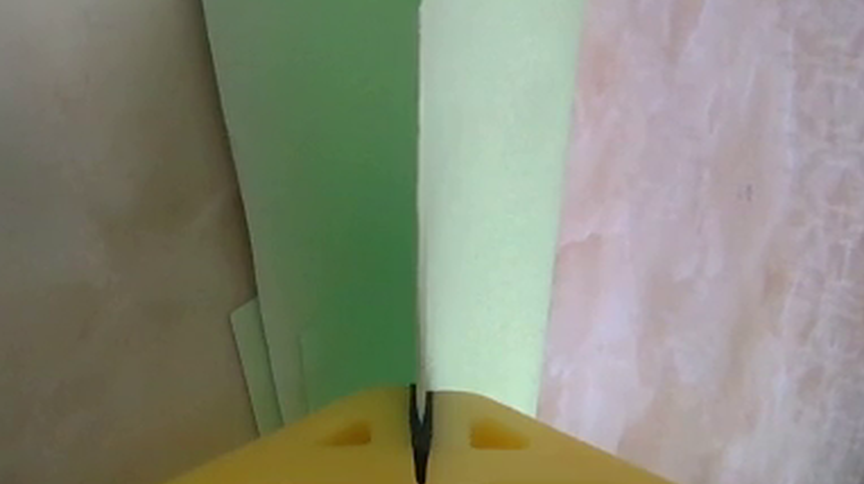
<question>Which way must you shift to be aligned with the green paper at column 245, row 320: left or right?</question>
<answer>left</answer>
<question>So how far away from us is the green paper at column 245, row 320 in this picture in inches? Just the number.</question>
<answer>3.7</answer>
